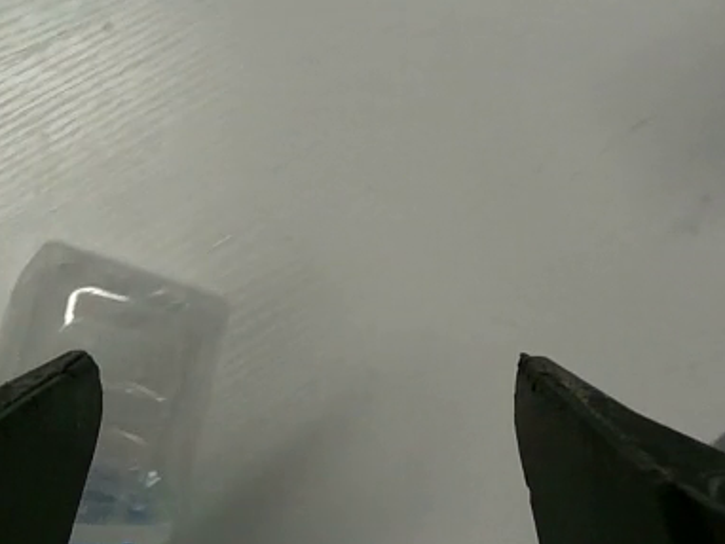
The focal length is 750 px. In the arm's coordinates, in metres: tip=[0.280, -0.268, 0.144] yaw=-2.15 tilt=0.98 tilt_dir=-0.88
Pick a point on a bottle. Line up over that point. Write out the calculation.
Bottle: pixel (148, 328)
Where the gripper would land: (175, 343)
Offset right in the picture ≈ -0.010 m
Offset up in the picture ≈ 0.006 m
Picture right, in the arm's axes = (cos(yaw), sin(yaw)) = (cos(-2.15), sin(-2.15)) = (-0.547, -0.837)
Picture up, in the arm's axes = (-sin(yaw), cos(yaw)) = (0.837, -0.547)
Move = offset right × picture right + offset up × picture up = -0.010 × (-0.547, -0.837) + 0.006 × (0.837, -0.547) = (0.010, 0.005) m
Target = tip + move = (0.280, -0.268) + (0.010, 0.005) = (0.290, -0.263) m
Length of the move = √(0.010² + 0.005²) = 0.011 m
Lined up already (within 0.02 m)? 0.011 < 0.02, so yes
